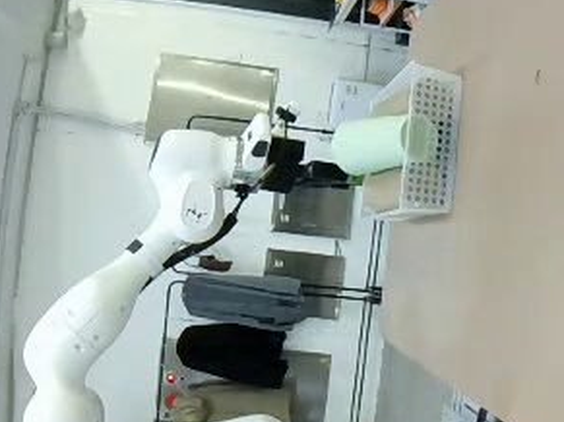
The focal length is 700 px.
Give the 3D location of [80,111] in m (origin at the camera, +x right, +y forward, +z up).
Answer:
(-1.280, 4.310, 0.633)

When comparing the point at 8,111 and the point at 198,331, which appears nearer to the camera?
the point at 8,111

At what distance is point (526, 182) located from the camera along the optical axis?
0.685 m

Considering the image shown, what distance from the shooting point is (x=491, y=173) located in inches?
30.95

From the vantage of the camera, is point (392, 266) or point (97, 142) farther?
point (97, 142)

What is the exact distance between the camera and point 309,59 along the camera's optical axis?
14.497ft

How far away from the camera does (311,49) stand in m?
4.423

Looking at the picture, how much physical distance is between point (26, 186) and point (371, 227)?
86.45 inches

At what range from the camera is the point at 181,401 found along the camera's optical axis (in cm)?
410.3

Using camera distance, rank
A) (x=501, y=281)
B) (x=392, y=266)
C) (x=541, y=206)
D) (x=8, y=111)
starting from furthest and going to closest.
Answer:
(x=8, y=111) → (x=392, y=266) → (x=501, y=281) → (x=541, y=206)

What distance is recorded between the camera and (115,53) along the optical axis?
4348 mm

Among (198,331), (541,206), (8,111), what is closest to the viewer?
(541,206)

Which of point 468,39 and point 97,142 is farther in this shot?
point 97,142

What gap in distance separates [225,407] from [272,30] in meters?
2.372

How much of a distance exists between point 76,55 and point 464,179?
3906mm

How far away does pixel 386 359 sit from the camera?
4304 mm

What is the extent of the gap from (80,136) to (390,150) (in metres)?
3.681

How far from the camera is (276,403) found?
4.168 meters

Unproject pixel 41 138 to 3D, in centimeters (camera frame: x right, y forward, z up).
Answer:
(-152.7, 428.0, 46.6)

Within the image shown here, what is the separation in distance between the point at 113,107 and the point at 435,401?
2.621 m

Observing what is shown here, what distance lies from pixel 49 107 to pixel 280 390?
2.283 meters

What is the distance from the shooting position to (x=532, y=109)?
687 mm

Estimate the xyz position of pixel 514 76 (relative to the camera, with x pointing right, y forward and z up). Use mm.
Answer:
(255, 743, 152)
